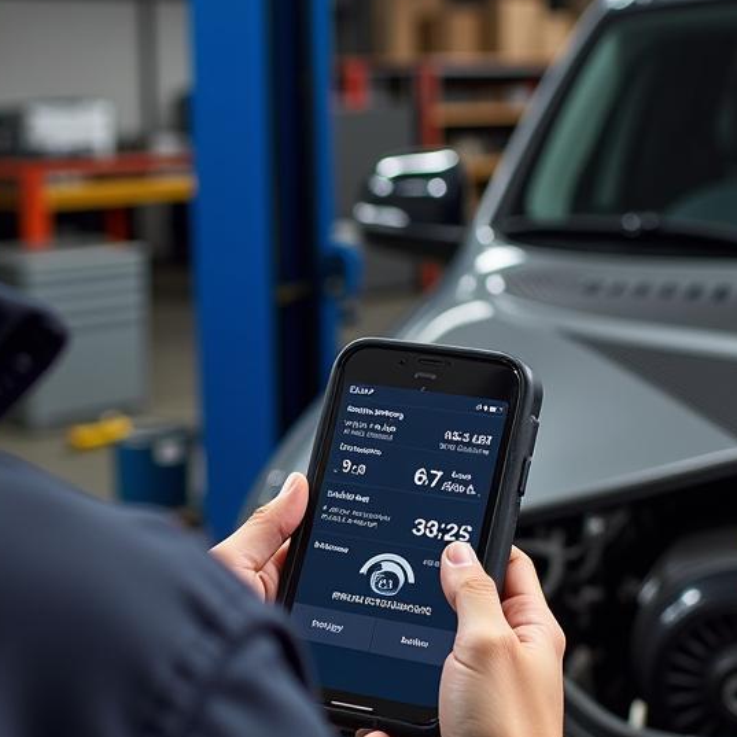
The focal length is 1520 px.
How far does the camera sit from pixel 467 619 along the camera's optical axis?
3.04ft

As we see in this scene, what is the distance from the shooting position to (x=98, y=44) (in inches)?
534

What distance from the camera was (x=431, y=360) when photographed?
54.2 inches

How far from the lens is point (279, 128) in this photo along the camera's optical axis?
12.6 feet

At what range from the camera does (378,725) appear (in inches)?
43.2

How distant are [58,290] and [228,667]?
247 inches

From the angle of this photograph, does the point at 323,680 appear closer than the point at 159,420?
Yes

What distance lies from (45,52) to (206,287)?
32.7ft

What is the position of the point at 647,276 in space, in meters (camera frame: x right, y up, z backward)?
(0.42, 0.14, -2.30)

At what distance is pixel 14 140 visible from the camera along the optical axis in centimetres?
888

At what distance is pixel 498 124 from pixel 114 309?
6.34 metres

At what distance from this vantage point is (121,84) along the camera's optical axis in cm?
1380

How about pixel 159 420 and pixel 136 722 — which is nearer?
pixel 136 722

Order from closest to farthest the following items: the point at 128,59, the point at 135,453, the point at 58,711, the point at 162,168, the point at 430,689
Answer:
the point at 58,711
the point at 430,689
the point at 135,453
the point at 162,168
the point at 128,59

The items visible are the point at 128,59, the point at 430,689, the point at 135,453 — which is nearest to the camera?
the point at 430,689

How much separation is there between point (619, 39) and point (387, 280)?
807cm

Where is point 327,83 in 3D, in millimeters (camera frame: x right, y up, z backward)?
(-104, 713, -3808)

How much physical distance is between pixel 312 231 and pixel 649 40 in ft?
4.05

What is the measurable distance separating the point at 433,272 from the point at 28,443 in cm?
506

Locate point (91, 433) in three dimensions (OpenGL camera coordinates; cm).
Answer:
(-116, -27, -630)

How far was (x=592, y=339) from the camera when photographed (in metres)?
2.05

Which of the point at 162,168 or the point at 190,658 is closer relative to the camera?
the point at 190,658

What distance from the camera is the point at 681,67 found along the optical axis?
2864mm
